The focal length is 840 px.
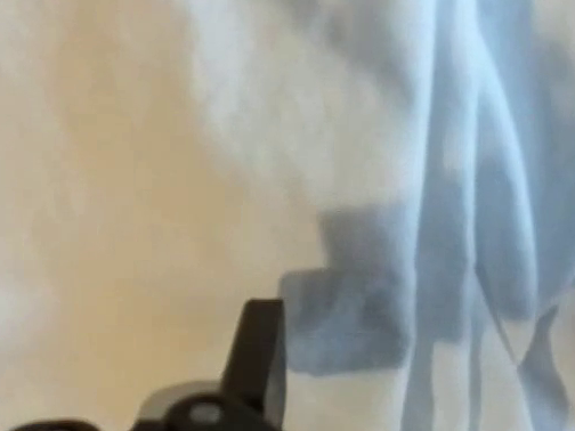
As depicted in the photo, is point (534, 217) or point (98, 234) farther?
point (98, 234)

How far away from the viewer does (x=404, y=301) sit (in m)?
0.178

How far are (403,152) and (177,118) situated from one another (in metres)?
0.047

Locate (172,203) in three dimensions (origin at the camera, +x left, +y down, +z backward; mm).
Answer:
(24, -3, -184)

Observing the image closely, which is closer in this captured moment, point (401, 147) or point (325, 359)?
point (401, 147)

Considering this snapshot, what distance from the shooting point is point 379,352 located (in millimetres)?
185

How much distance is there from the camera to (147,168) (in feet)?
0.597

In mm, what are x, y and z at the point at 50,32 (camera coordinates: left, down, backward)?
(48, -37, -175)

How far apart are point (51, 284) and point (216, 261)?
40mm

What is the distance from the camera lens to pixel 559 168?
0.532ft

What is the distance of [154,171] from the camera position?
182 millimetres

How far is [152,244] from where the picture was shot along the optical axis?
189 mm

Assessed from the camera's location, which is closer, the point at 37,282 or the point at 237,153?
the point at 237,153

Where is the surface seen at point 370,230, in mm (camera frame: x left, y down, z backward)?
(-17, 3, -174)

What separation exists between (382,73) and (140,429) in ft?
0.266

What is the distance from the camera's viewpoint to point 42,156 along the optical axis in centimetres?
18.6

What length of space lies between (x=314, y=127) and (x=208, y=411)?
72 mm

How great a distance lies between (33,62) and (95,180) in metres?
0.027

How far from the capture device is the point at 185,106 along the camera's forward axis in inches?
6.89

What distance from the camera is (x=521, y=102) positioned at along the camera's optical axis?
15.9 centimetres

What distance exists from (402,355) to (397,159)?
0.046 m
